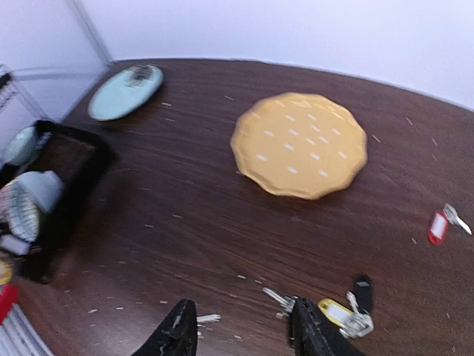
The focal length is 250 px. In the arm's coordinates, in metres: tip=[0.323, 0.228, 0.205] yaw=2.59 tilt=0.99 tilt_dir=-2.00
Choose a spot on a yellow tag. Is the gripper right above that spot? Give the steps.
Yellow tag: at (335, 311)
Spot straight below the gripper: (276, 315)
Gap right in the image ~ 0.068 m
Gap up in the image ~ -0.002 m
Image right, in the arm's axes = (cos(yaw), sin(yaw)) = (cos(2.59), sin(2.59)) = (-0.852, 0.524)
Image up, in the arm's axes = (-sin(yaw), cos(yaw)) = (-0.524, -0.852)
Move = gap right * image right + gap up * image up = 0.068 * (-0.852, 0.524) + (-0.002) * (-0.524, -0.852) = (-0.057, 0.037) m
New position = tip + move = (0.323, 0.228) + (-0.057, 0.037) = (0.266, 0.265) m
Distance to move = sqrt((-0.057)**2 + 0.037**2) = 0.068 m
Lined up (within 0.02 m)? 0.068 >= 0.02, so no
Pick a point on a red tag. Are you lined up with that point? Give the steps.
Red tag: at (440, 222)
Spot straight below the gripper: (276, 315)
Gap right in the image ~ 0.239 m
Gap up in the image ~ 0.083 m
Image right, in the arm's axes = (cos(yaw), sin(yaw)) = (cos(2.59), sin(2.59)) = (-0.852, 0.524)
Image up, in the arm's axes = (-sin(yaw), cos(yaw)) = (-0.524, -0.852)
Move = gap right * image right + gap up * image up = 0.239 * (-0.852, 0.524) + 0.083 * (-0.524, -0.852) = (-0.247, 0.055) m
New position = tip + move = (0.323, 0.228) + (-0.247, 0.055) = (0.076, 0.283) m
Distance to move = sqrt((-0.247)**2 + 0.055**2) = 0.253 m
Lined up (within 0.02 m)? 0.253 >= 0.02, so no
